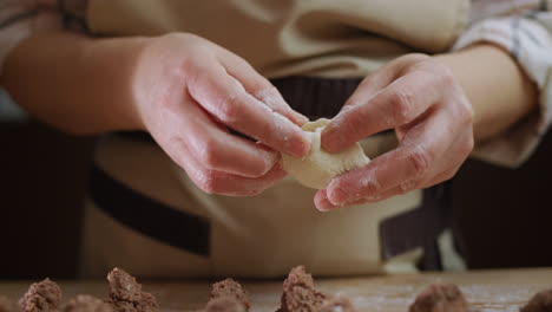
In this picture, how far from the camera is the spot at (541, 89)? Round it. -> 0.90 m
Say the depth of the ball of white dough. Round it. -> 0.75 m
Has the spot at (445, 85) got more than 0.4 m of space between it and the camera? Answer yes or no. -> yes
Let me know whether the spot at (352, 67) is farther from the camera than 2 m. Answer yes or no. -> no
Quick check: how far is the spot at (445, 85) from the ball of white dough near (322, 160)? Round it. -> 0.11 m
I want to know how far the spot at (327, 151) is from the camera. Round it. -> 0.75 m
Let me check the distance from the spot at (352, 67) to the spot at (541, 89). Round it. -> 0.17 m
